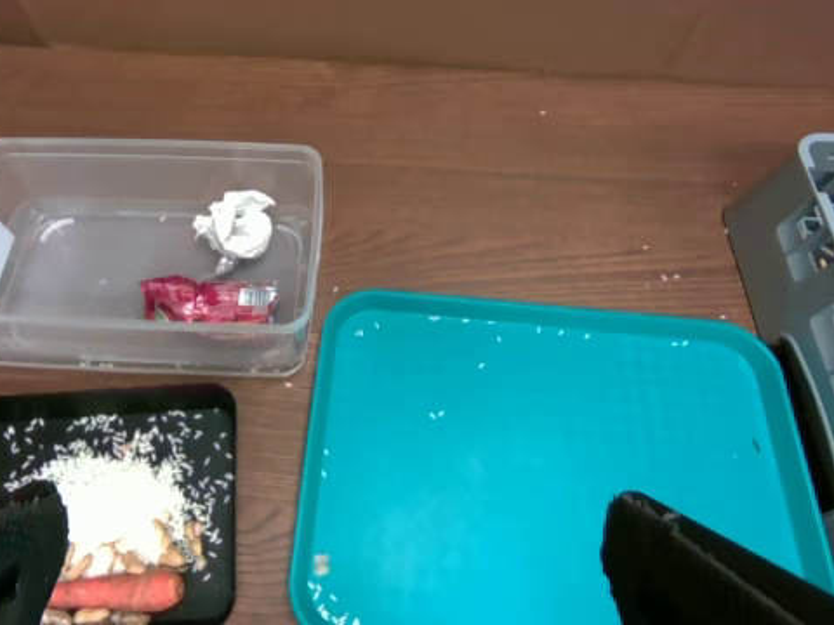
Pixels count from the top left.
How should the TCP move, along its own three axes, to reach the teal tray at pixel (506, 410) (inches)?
right by 5.9, down by 8.8 and forward by 13.3
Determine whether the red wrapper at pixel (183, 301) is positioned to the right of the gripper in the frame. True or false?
False
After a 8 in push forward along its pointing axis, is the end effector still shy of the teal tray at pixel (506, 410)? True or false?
True
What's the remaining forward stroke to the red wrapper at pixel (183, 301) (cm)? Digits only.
38.9
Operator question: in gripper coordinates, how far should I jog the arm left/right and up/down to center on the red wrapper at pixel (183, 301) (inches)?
left by 5.4 and down by 5.5
